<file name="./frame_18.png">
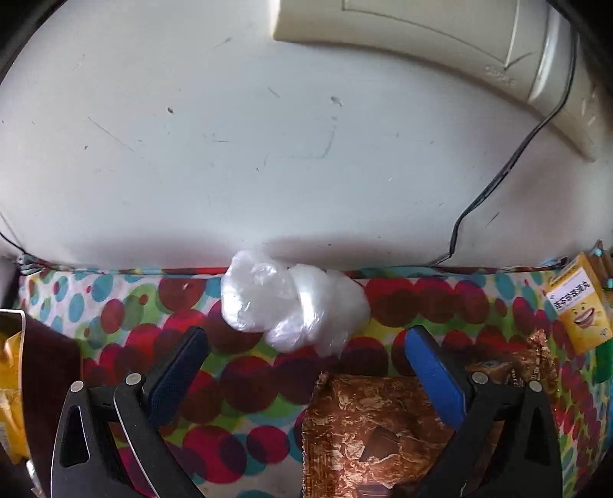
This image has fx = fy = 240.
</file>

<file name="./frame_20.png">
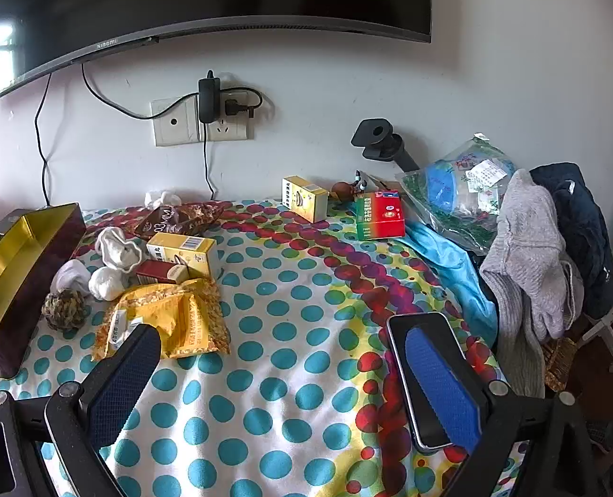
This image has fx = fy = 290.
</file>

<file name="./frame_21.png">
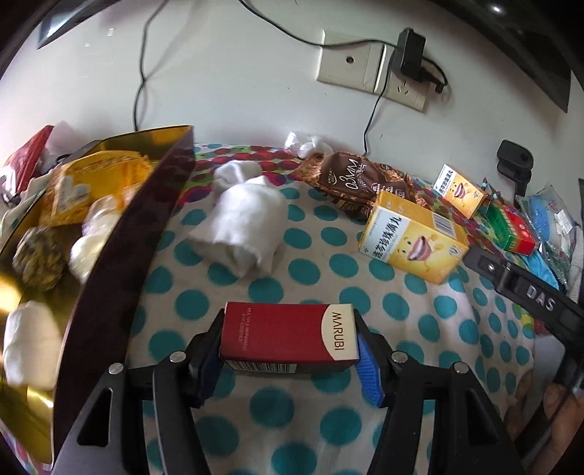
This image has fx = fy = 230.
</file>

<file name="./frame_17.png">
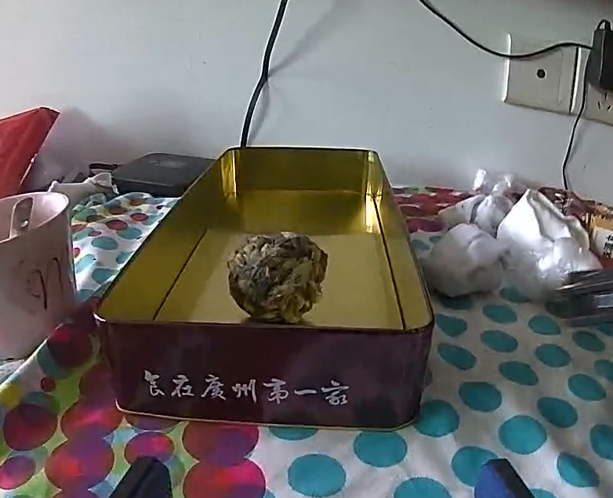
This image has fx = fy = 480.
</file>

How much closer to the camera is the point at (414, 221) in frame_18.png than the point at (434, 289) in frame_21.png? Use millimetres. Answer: 40
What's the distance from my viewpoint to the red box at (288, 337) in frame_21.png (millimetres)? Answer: 91
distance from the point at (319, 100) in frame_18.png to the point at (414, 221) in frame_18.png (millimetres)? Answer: 88
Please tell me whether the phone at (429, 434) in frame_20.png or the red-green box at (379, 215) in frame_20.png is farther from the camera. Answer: red-green box
